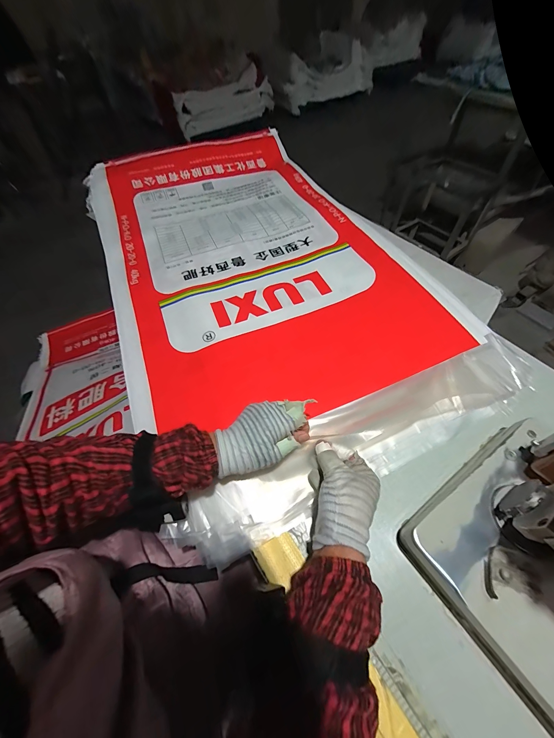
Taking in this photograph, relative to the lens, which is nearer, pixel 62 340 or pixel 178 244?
pixel 178 244

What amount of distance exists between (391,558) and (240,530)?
0.188 meters

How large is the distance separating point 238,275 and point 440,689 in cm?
64.8

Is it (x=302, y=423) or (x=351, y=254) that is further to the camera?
(x=351, y=254)

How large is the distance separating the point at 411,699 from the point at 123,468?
0.371 metres

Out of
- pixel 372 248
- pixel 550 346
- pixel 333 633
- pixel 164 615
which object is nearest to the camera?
pixel 333 633

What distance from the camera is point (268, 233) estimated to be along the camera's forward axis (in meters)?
0.654

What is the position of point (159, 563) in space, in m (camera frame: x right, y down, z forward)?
(-0.162, 0.269, 0.388)

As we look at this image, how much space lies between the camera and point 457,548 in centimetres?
29.7

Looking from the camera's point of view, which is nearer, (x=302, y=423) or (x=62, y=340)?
(x=302, y=423)

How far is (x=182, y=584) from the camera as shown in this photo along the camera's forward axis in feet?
1.291

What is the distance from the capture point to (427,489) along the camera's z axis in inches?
14.79

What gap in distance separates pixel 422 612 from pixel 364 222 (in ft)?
2.302

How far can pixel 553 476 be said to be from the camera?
0.987 feet

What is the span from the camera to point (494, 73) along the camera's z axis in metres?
1.254

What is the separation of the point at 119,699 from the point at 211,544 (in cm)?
16.5

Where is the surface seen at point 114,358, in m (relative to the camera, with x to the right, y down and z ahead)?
(-0.550, -0.037, 0.950)

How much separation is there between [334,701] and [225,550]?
0.619 ft

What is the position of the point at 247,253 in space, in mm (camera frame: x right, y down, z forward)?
(-66, -255, 622)

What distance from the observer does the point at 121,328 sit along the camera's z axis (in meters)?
0.564

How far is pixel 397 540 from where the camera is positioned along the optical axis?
1.145ft

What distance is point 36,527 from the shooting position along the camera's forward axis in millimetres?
264

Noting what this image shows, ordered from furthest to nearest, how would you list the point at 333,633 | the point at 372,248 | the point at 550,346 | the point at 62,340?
the point at 550,346 → the point at 62,340 → the point at 372,248 → the point at 333,633
